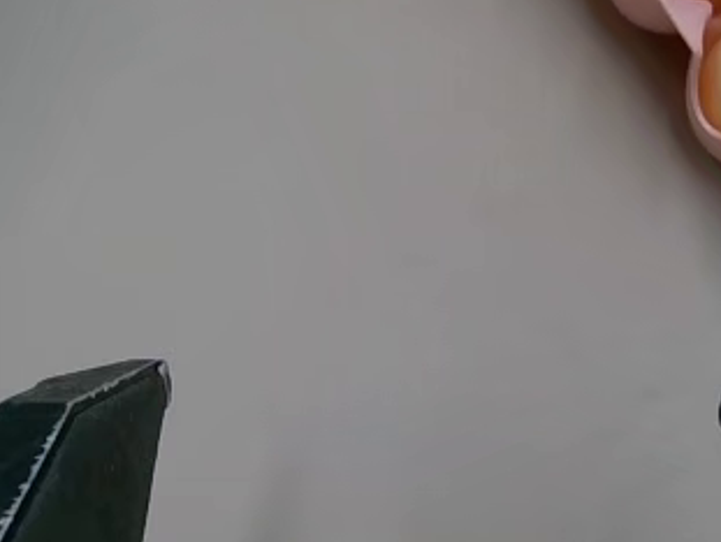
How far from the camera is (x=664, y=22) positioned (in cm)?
22.8

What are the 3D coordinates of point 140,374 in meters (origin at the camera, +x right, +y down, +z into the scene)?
(-0.022, 0.010, 0.091)

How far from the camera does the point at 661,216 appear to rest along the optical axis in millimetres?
227

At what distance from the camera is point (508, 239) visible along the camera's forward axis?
8.56 inches

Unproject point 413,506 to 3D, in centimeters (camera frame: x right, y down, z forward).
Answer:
(1.1, 4.8, 18.3)

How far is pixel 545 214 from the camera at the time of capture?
0.731 ft

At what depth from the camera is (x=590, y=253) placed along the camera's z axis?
218 mm

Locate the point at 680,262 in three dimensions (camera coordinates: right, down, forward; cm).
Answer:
(7.8, -0.2, 22.0)

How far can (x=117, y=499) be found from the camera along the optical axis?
0.271ft

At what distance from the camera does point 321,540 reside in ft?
0.586

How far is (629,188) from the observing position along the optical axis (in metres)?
0.230

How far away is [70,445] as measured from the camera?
7.1 cm
